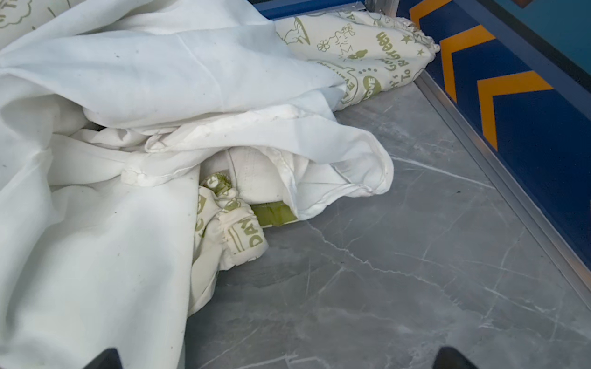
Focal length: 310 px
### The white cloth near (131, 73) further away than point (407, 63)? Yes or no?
No

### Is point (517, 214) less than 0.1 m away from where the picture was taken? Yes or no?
No

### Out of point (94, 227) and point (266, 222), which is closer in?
point (94, 227)

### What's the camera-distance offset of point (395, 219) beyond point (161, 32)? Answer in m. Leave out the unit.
0.060

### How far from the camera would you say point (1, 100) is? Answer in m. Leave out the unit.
0.138

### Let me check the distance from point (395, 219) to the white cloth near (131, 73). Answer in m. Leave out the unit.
0.228

